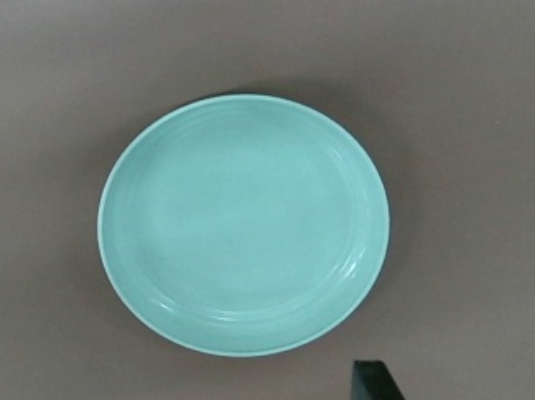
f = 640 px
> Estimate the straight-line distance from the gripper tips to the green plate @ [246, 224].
about 29.1 cm
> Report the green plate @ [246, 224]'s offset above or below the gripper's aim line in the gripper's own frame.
2.7 cm down
